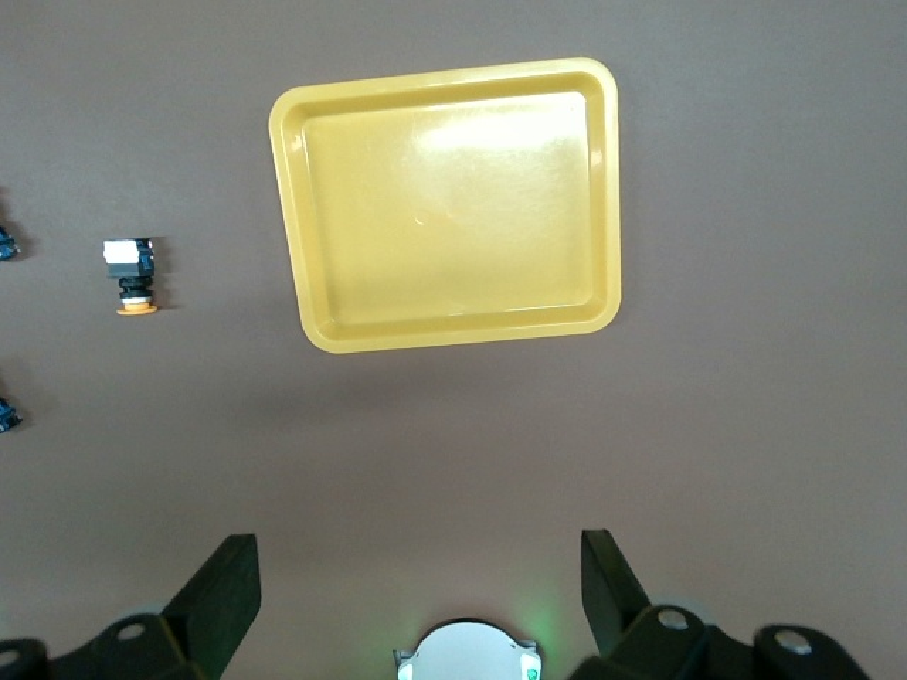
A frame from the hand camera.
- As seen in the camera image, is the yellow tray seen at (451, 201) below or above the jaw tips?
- The yellow tray seen at (451, 201) appears above the jaw tips in the camera image.
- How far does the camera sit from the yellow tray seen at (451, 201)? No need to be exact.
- 56 cm.
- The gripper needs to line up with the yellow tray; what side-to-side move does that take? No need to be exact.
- 1 cm to the right to line up with the yellow tray.
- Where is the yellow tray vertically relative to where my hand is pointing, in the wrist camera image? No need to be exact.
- Approximately 16 cm up.
